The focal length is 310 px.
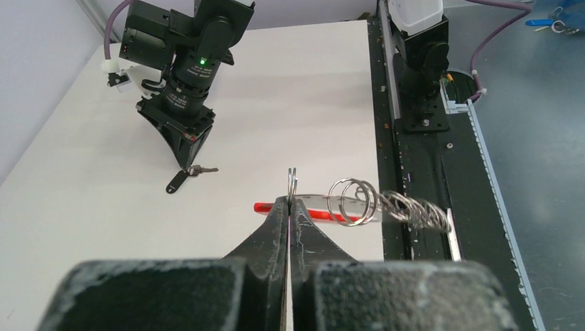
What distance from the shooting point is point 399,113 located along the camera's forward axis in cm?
52.6

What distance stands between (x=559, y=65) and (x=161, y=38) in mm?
643

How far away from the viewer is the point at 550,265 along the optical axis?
0.36m

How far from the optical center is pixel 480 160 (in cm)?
44.8

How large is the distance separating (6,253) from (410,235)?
24.81 inches

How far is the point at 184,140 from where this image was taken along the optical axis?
0.47 meters

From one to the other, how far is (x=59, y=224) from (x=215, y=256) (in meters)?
0.29

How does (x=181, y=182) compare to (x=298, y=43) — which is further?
(x=298, y=43)

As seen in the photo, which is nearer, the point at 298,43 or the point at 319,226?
the point at 319,226

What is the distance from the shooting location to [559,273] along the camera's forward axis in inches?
13.85

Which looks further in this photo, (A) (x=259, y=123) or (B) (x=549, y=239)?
(A) (x=259, y=123)

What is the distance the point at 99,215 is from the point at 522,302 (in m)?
0.61

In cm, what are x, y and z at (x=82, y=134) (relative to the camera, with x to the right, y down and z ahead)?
(-43.2, -6.4, 62.5)

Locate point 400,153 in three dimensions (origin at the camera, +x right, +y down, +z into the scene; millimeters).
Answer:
(170, -18, 478)

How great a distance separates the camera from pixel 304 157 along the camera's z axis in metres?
0.51

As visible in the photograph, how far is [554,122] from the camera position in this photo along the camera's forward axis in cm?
46.7

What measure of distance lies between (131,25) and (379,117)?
1.318 ft

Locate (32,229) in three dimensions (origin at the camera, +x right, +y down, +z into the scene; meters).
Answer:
(-0.439, 0.109, 0.511)

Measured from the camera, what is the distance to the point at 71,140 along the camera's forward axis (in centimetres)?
62.2

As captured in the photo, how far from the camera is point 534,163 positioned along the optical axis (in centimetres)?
43.3

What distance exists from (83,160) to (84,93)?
21.6cm

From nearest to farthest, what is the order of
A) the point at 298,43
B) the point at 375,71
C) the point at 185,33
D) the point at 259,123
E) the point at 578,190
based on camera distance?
the point at 185,33, the point at 578,190, the point at 259,123, the point at 375,71, the point at 298,43

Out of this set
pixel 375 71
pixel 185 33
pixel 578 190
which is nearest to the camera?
pixel 185 33
